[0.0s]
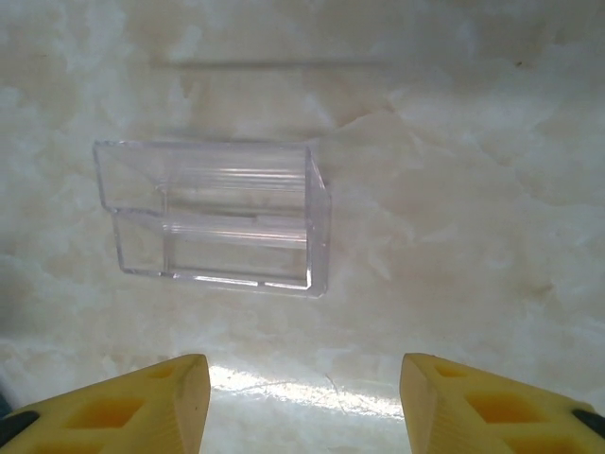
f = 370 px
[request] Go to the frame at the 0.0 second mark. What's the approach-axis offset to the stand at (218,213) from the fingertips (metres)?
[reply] Approximately 0.143 m
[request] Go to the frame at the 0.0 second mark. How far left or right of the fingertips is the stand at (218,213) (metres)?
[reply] Left by 0.052 m
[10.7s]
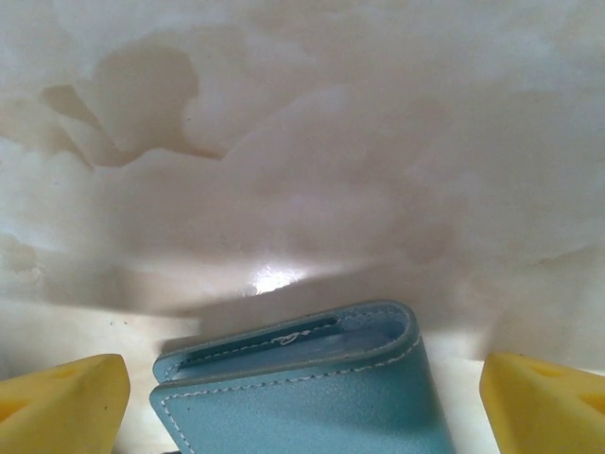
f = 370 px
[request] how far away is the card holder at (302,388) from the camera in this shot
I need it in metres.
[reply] Approximately 0.085 m
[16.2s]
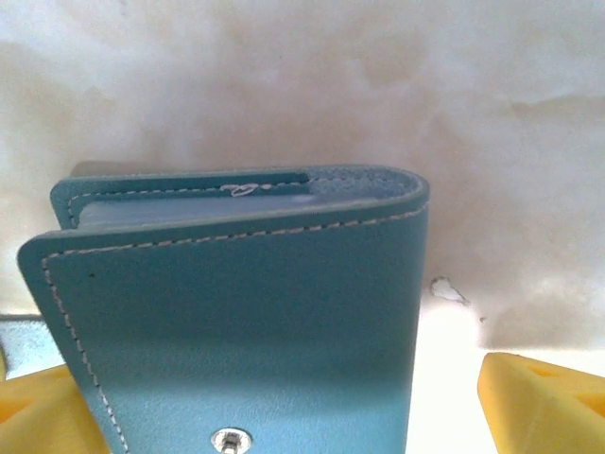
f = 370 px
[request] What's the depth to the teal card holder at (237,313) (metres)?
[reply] Approximately 0.066 m
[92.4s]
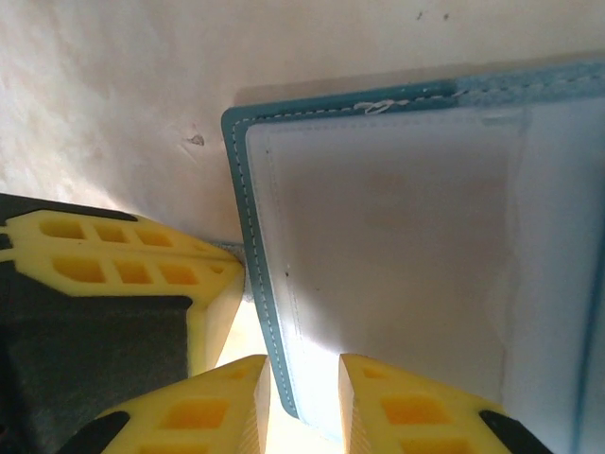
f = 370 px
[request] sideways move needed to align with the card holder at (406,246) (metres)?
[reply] Right by 0.021 m
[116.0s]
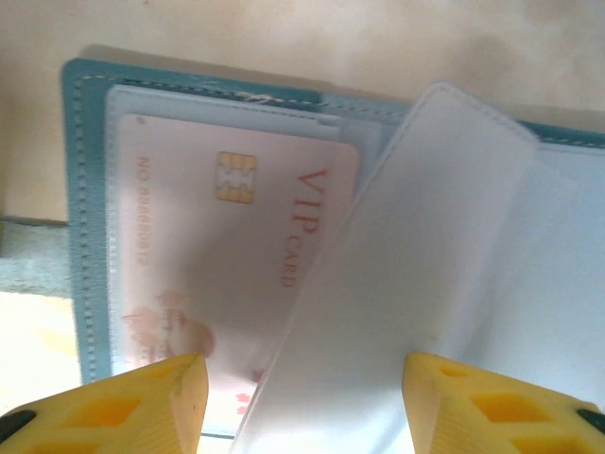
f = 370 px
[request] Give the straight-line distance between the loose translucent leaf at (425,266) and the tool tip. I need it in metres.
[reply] Approximately 0.040 m
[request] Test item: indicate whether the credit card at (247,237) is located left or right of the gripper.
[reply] Left
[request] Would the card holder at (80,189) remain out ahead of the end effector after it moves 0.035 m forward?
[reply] Nope
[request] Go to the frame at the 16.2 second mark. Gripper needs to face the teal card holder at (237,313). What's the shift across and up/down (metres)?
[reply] Left by 0.012 m, up by 0.031 m
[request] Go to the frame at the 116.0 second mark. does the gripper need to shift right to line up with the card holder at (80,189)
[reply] Nope
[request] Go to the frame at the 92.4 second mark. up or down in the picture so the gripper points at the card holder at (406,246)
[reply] Up
